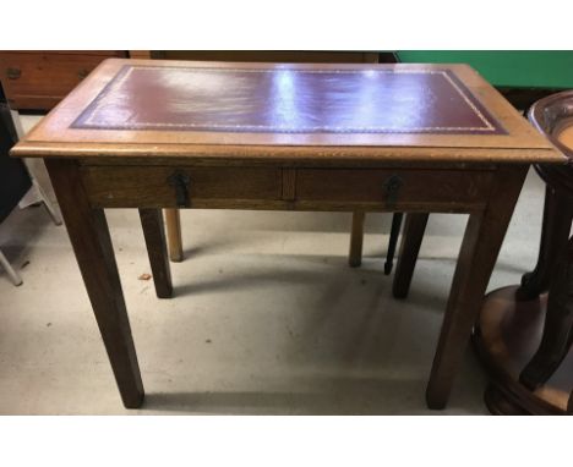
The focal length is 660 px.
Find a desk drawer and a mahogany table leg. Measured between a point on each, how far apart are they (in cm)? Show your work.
Desk drawer: pixel (165, 186), depth: about 134.9 cm
Mahogany table leg: pixel (99, 276), depth: about 147.6 cm
Difference in the image plane: about 25.8 cm
Depth difference = 147.6 - 134.9 = 12.7 cm
Straight-line distance = sqrt(difference in the image plane^2 + depth difference^2) = sqrt(25.8^2 + 12.7^2) = 28.8 cm
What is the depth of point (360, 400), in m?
1.763
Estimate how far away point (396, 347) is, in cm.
192.6
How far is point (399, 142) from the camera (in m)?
1.323
